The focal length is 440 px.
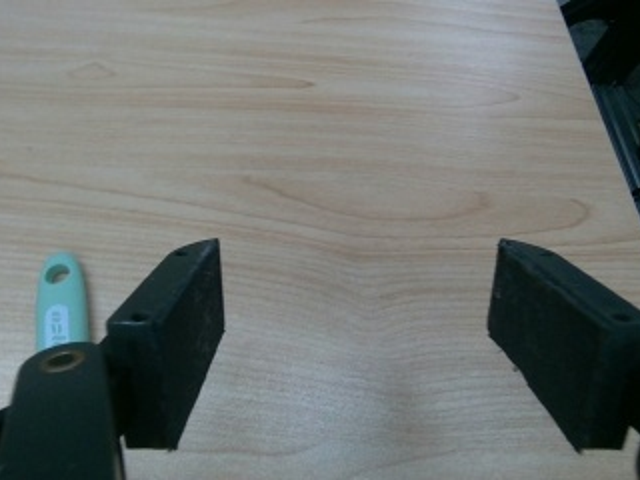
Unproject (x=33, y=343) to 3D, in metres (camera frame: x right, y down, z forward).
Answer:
(-0.094, 0.034, 0.141)

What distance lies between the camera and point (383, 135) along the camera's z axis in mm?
194

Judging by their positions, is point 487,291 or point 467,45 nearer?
point 487,291

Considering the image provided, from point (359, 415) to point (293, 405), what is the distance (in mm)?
21

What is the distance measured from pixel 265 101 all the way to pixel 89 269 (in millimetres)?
104

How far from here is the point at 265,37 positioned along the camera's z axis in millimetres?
222

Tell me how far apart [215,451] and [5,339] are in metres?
0.079

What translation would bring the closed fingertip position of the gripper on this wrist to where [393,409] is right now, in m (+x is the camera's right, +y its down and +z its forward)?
(0.014, 0.047, 0.025)

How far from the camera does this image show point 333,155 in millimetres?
186

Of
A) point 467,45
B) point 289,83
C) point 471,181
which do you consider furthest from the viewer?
point 467,45

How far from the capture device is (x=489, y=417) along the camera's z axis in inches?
5.41

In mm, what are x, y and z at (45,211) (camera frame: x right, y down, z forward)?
(-105, -11, 166)

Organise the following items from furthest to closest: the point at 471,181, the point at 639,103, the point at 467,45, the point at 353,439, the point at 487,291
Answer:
the point at 639,103 > the point at 467,45 > the point at 471,181 > the point at 487,291 > the point at 353,439

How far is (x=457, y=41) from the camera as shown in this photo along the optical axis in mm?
229

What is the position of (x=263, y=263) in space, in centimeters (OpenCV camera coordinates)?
(-2.1, 0.8, 16.0)

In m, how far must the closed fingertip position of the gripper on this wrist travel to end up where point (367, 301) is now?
0.045

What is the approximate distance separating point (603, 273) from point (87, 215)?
19.9 cm

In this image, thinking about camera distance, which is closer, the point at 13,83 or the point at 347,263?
the point at 347,263

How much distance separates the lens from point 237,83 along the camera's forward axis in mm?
205

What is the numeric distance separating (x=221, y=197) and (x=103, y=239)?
0.151 feet

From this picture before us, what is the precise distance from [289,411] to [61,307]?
0.081 meters

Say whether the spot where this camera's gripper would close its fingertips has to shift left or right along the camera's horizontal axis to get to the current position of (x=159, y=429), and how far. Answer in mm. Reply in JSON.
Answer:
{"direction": "left", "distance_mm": 36}

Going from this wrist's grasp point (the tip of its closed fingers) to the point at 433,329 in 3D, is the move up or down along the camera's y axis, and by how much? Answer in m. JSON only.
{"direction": "down", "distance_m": 0.025}

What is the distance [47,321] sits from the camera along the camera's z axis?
138 millimetres

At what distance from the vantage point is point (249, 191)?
175 millimetres

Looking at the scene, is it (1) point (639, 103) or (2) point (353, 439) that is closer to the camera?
(2) point (353, 439)

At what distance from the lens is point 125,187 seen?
17.3 centimetres
